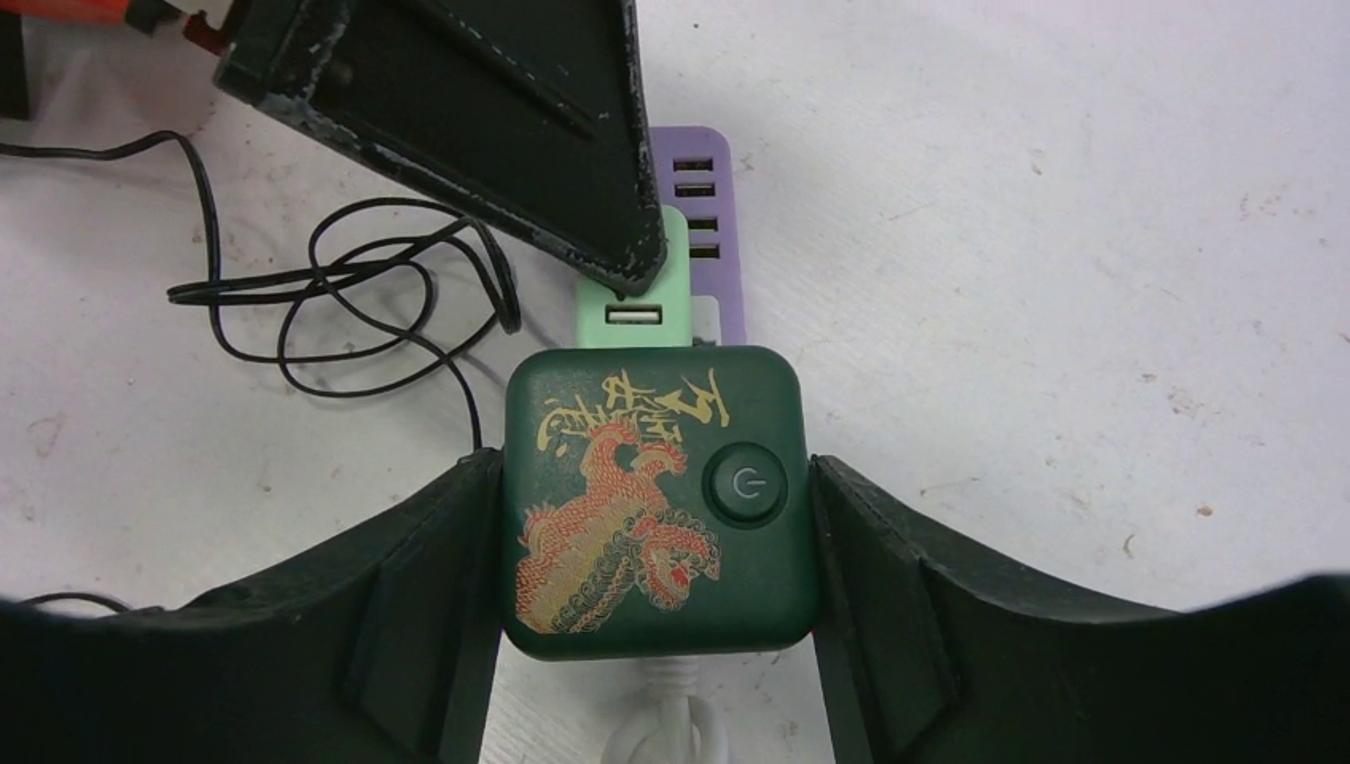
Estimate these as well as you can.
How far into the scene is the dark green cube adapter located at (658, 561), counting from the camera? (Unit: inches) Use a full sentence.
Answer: Along the camera's viewing axis, the dark green cube adapter located at (658, 561) is 4.7 inches out.
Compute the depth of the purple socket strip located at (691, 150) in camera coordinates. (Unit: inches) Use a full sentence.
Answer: The purple socket strip located at (691, 150) is at a depth of 8.7 inches.
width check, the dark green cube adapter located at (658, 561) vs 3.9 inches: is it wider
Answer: nope
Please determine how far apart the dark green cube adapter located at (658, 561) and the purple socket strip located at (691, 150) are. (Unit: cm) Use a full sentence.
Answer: The distance separating the dark green cube adapter located at (658, 561) and the purple socket strip located at (691, 150) is roughly 14.6 centimetres.
